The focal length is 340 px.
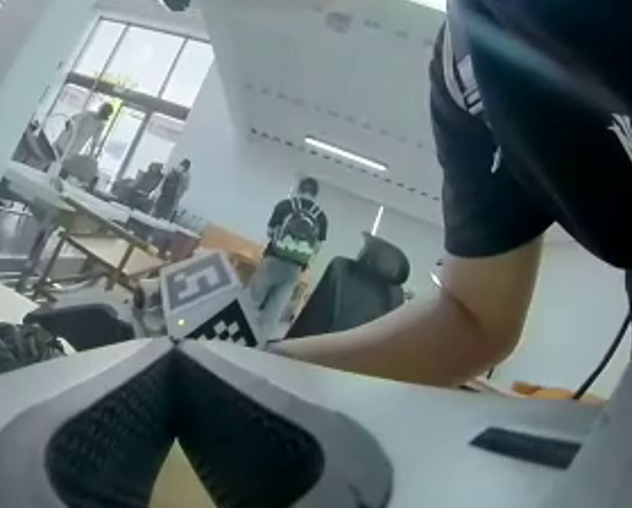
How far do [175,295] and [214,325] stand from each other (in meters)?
0.038

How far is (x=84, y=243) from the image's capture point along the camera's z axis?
0.978 metres

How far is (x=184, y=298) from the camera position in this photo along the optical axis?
24.7cm

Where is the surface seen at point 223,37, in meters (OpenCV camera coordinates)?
(-0.769, -2.065, 2.798)

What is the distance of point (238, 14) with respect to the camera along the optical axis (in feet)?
8.693

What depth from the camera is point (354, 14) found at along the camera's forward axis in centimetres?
242.9

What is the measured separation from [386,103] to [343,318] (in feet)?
9.968

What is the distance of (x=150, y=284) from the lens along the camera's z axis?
265mm

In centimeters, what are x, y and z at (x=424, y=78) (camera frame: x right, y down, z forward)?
(109.8, -153.8, 306.7)

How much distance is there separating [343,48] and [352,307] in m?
2.524

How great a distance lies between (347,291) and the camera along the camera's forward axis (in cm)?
142.9

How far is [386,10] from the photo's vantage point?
231.5 centimetres

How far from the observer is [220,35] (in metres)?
2.743

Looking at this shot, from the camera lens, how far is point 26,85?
2.631 ft

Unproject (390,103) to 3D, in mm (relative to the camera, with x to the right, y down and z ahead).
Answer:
(890, -1576, 3684)

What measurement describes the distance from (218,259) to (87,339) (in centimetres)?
14.3
